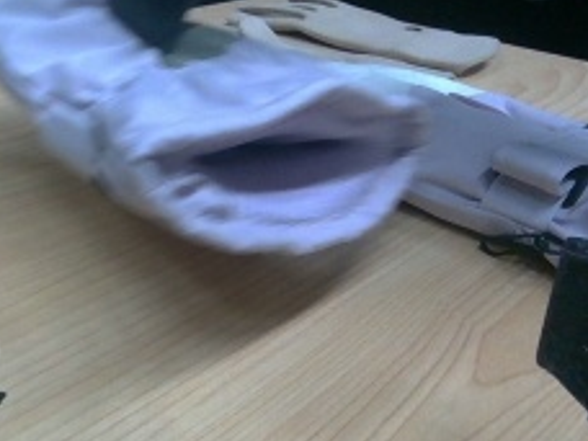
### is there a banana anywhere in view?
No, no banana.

### Does the spot at pixel 527,184 lie farther from the camera than the spot at pixel 192,393? Write 1 for yes and 0 for no.
1

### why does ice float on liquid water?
Ice is less dense than liquid water because water expands as it freezes.

### Of the spot at pixel 527,259 and the point near 235,119, is the latter farther from the camera? Write 1 for yes and 0 for no.
0

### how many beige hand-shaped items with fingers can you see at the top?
There is one.

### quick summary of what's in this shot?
A blurry, pale lavender fabric item with an open end is above a wood-grain surface, with a beige hand-shaped item and another pale item with straps behind it.

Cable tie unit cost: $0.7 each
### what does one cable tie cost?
$0.7

### How much distance separates the camera from the spot at pixel 104,380? Report lengths in mm.
About 164 mm.

### Tell me how much more distant the spot at pixel 21,248 is than the spot at pixel 261,401. Report lengths in mm.
About 54 mm.

